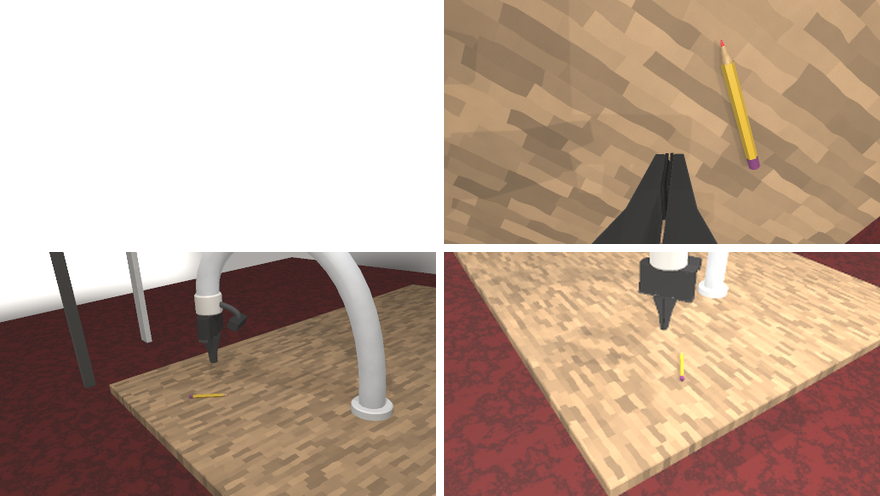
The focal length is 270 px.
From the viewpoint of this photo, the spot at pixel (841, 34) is 17 centimetres away.
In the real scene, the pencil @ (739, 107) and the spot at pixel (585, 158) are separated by 13 centimetres, point to point.
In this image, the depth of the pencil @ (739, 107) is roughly 18 centimetres.
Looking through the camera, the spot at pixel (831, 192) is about 22 centimetres away.
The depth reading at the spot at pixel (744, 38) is 17 centimetres.
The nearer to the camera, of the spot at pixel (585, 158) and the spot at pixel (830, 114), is the spot at pixel (830, 114).
